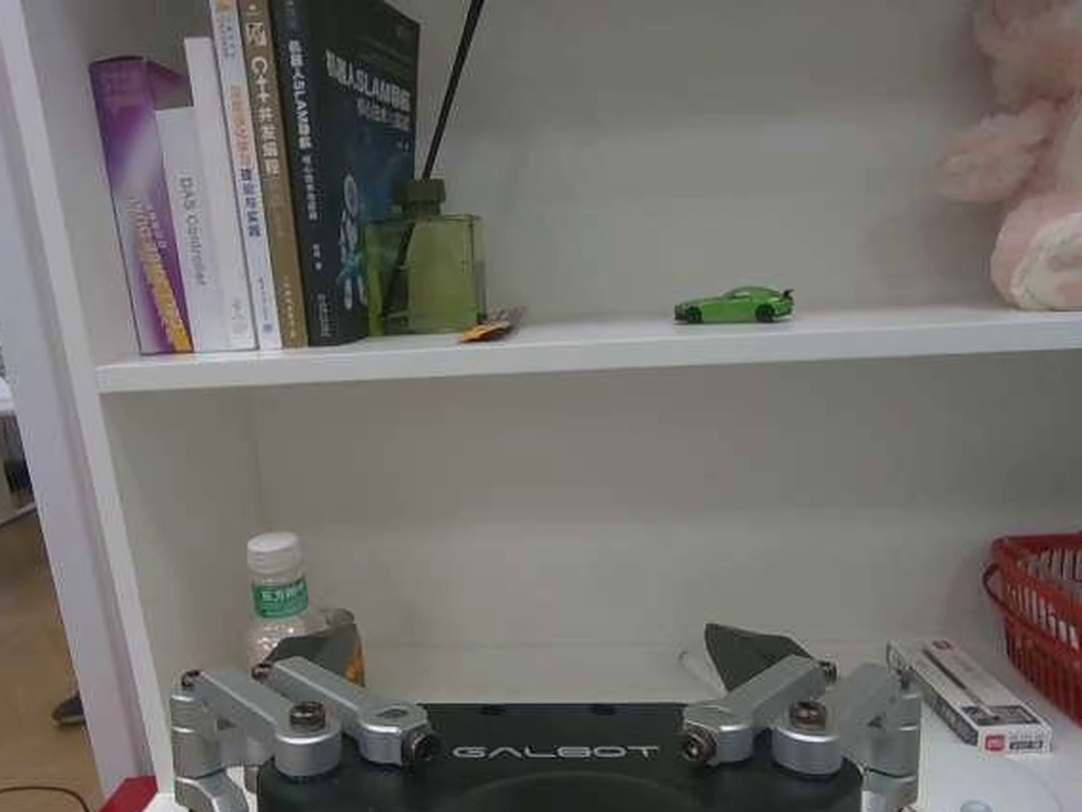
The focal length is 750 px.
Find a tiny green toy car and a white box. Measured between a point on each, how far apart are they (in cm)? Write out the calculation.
Tiny green toy car: at (736, 307), depth: about 52.4 cm
White box: at (966, 691), depth: about 63.3 cm
Difference in the image plane: about 38.1 cm
Depth difference = 63.3 - 52.4 = 10.9 cm
Straight-line distance = sqrt(difference in the image plane^2 + depth difference^2) = sqrt(38.1^2 + 10.9^2) = 39.6 cm
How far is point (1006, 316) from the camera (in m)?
0.477
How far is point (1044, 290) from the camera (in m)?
0.484
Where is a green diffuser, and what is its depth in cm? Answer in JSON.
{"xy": [425, 267], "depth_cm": 58.1}
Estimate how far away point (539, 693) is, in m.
0.715
